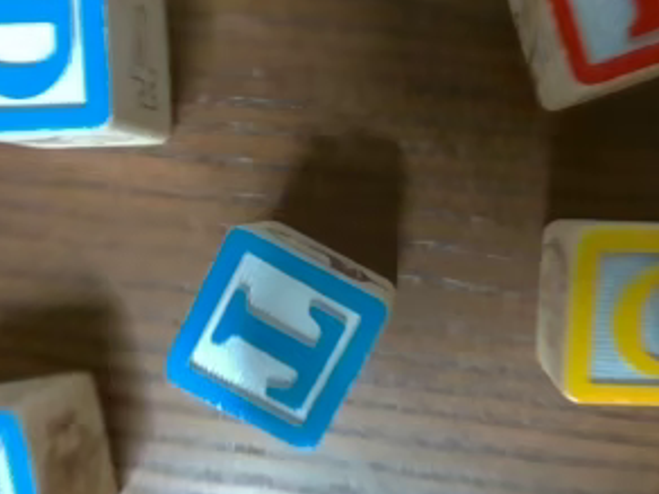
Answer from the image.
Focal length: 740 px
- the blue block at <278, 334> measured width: 30 millimetres
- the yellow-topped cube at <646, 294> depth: 120 millimetres
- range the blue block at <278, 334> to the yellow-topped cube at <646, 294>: 61 millimetres
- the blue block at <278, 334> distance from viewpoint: 124 millimetres
